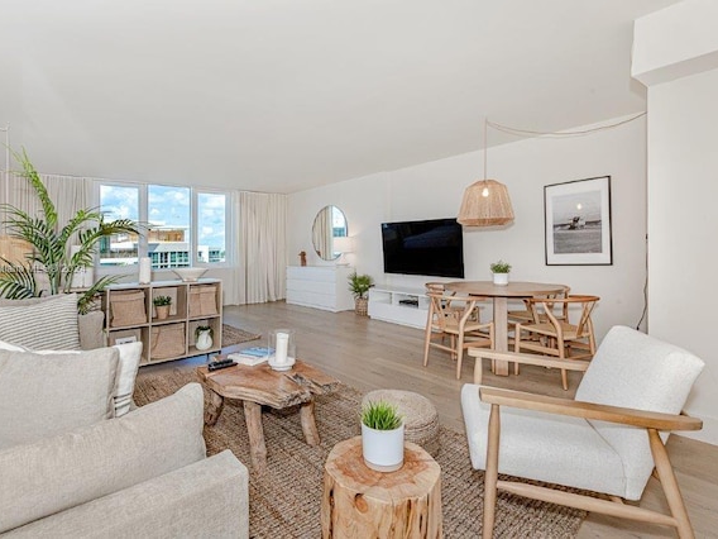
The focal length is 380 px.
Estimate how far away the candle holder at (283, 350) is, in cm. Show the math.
Edge pixels: (281, 328), (281, 371)
Real size ~ 26.0 cm
Size in the image = 371 - 328 = 43 px
Distance = focal length * real size / size in the image = 380 * 26.0 / 43 = 229.8 cm
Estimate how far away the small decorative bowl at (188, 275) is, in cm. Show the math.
Edge pixels: (173, 271), (208, 270)
Real size ~ 36.7 cm
Size in the image = sqrt((208 - 173)**2 + (271 - 270)**2) = 35 px
Distance = focal length * real size / size in the image = 380 * 36.7 / 35 = 398.5 cm
